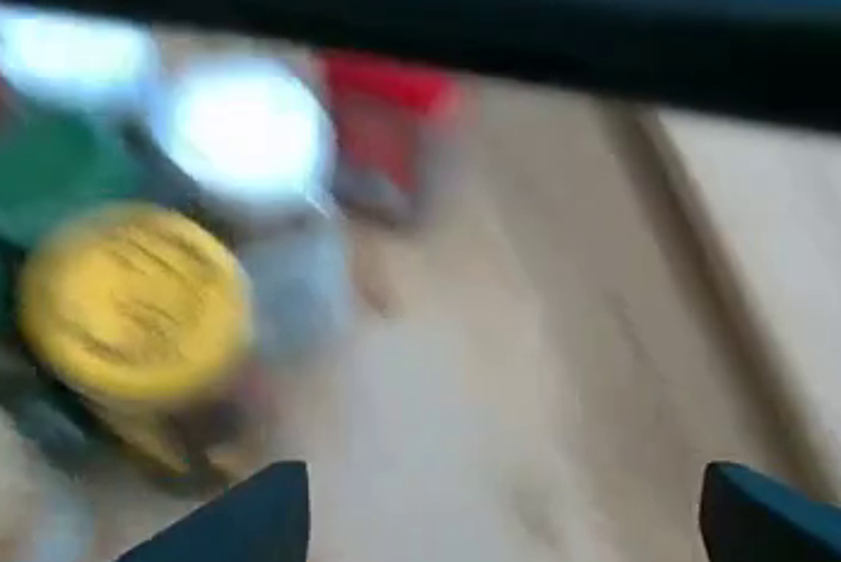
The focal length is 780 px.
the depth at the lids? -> about 188 mm
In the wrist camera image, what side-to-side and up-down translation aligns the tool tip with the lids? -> left by 81 mm and up by 3 mm
